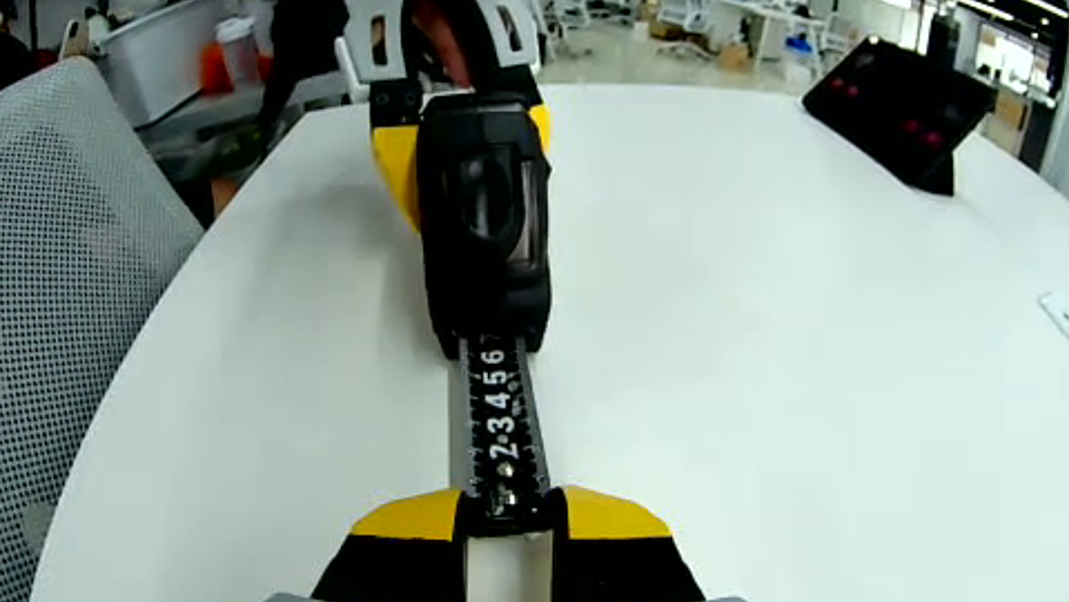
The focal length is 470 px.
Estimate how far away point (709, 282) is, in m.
0.21
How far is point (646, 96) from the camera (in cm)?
46.8
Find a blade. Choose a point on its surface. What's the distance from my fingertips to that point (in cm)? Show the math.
Where the fingertips would meet: at (524, 469), depth ≈ 12.5 cm
Blade: at (508, 469), depth ≈ 11.9 cm
Forward = object depth - fingertip depth = 11.9 - 12.5 = -0.6 cm
Right of the fingertips ≈ -0.4 cm
Down from the fingertips ≈ -0.3 cm
Straight-line distance = sqrt(forward^2 + right^2 + down^2) = sqrt((-0.6)^2 + (-0.4)^2 + (-0.3)^2) = 0.8 cm
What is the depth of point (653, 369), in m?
0.17
